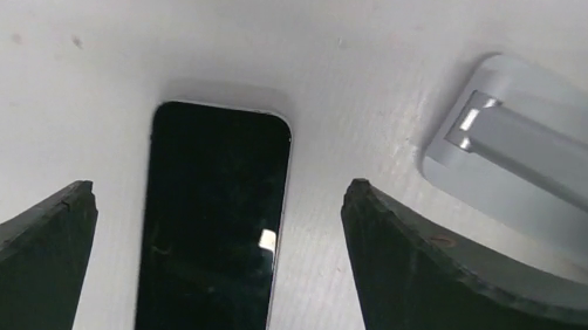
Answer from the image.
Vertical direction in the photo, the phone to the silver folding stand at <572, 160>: up.
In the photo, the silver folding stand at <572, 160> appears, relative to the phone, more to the right.
